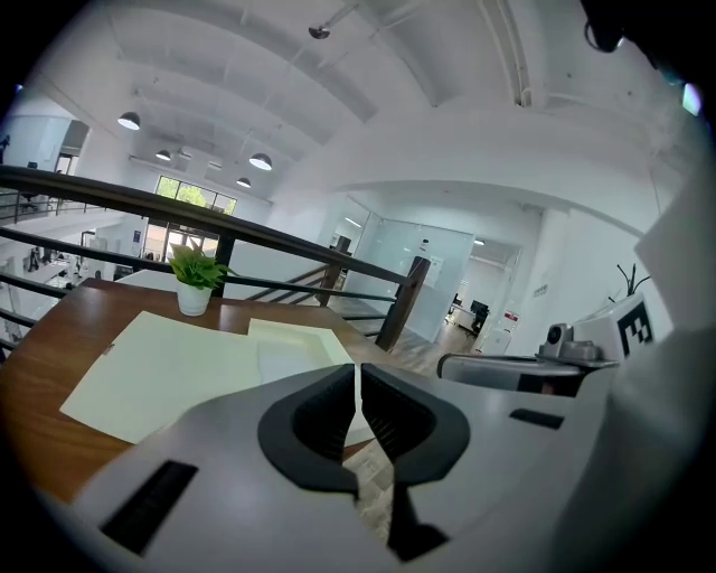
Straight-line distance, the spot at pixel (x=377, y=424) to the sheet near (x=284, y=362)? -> 0.4 m
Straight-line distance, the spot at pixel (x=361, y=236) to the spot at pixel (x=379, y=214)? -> 0.8 m
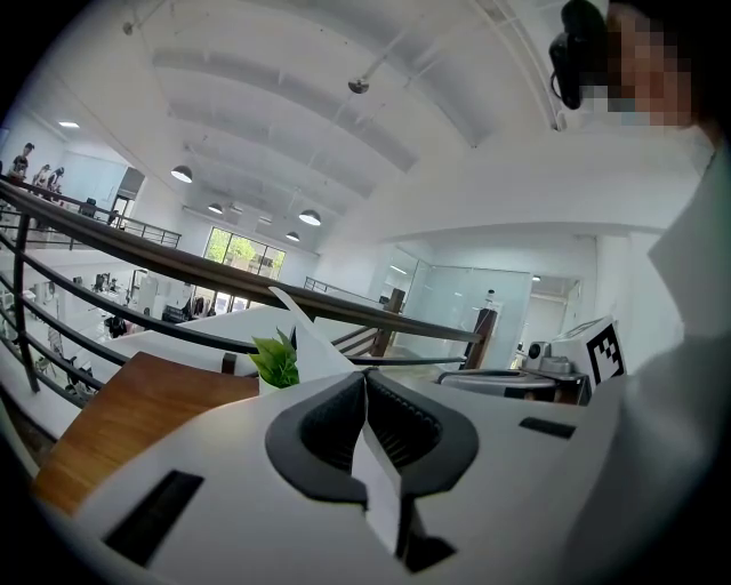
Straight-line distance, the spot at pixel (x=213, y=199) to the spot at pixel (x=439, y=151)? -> 6.3 m
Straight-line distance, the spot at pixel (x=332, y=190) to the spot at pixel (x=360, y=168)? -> 1.1 m
